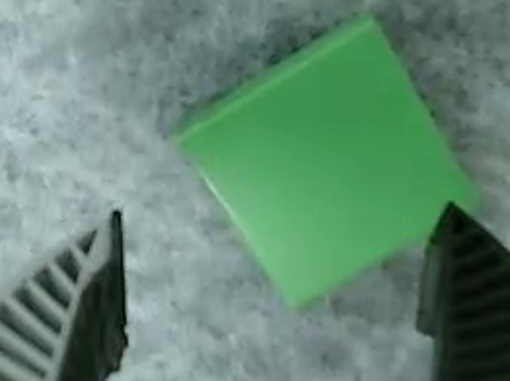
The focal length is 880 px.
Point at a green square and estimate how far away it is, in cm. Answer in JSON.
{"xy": [324, 156], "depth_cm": 13.6}
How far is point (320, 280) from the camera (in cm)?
14.2
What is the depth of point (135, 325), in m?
0.153
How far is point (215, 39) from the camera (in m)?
0.140
